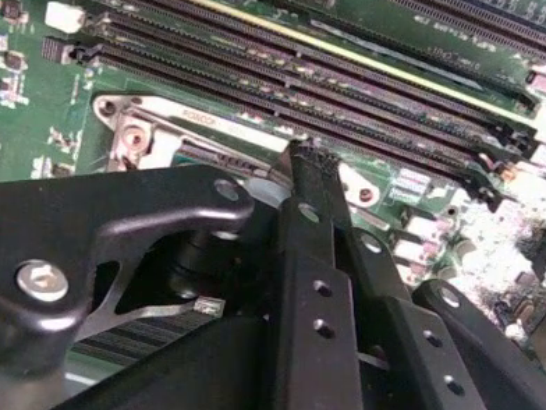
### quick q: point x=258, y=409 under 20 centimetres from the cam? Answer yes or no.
Yes

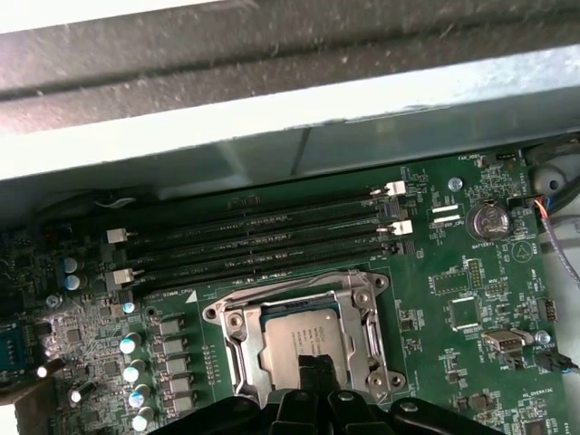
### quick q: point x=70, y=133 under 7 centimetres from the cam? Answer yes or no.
Yes

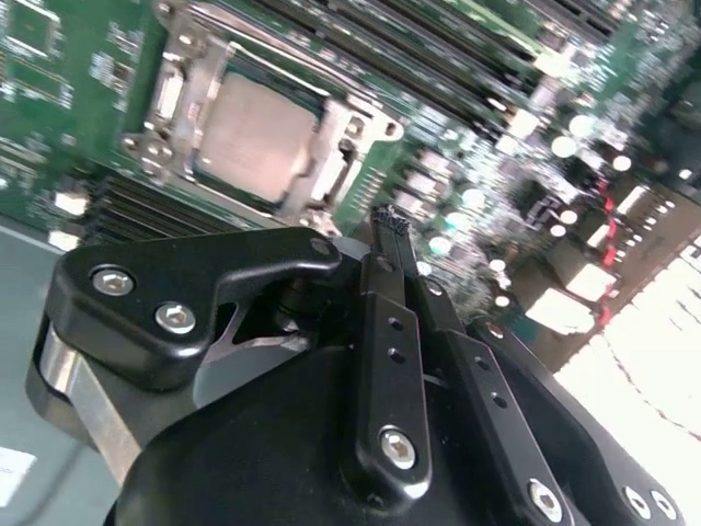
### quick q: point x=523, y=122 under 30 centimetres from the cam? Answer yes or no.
Yes

